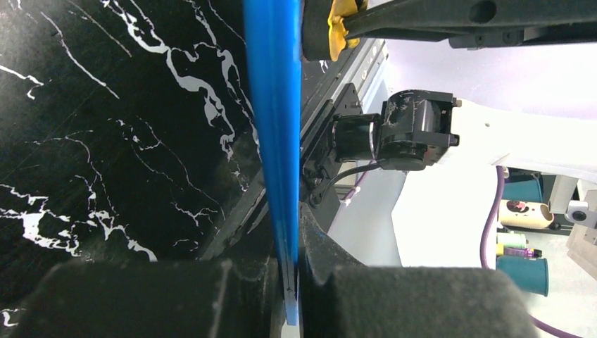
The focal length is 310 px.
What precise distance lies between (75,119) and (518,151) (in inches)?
15.28

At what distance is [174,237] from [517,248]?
2.711 meters

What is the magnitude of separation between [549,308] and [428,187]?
188.5cm

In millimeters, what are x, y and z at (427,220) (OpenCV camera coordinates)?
(362, 129, 813)

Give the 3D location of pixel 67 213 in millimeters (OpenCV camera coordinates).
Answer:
(-127, 23, 169)

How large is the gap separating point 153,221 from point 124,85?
0.093 metres

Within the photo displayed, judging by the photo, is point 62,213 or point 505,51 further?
point 505,51

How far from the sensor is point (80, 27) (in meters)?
0.173

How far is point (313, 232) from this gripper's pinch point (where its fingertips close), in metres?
0.048

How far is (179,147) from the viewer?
0.229m

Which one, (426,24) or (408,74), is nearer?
(426,24)

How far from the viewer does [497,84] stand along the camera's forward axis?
56.9 centimetres

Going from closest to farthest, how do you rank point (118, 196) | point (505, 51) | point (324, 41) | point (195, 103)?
point (324, 41), point (118, 196), point (195, 103), point (505, 51)

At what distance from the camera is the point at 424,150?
0.332m

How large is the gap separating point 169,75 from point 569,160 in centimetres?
38.8

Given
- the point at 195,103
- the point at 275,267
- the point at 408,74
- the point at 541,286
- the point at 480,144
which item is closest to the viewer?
the point at 275,267

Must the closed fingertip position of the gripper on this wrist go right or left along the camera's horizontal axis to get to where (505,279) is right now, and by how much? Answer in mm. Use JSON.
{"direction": "right", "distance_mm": 26}

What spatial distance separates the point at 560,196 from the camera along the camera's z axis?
2.174 ft

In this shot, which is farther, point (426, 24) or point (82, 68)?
point (82, 68)

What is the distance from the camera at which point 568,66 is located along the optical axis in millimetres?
502

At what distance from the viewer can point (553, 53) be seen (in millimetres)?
497

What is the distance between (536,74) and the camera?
0.529 m

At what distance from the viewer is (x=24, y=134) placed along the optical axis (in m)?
0.153

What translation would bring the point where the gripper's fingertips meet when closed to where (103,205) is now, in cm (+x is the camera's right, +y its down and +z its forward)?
(-11.4, 0.3, 3.5)

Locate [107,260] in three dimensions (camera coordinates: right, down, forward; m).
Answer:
(-0.115, 0.055, 0.187)

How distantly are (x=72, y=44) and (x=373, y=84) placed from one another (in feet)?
1.623

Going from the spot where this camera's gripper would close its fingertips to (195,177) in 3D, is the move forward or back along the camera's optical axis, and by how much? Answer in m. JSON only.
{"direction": "forward", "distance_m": 0.092}
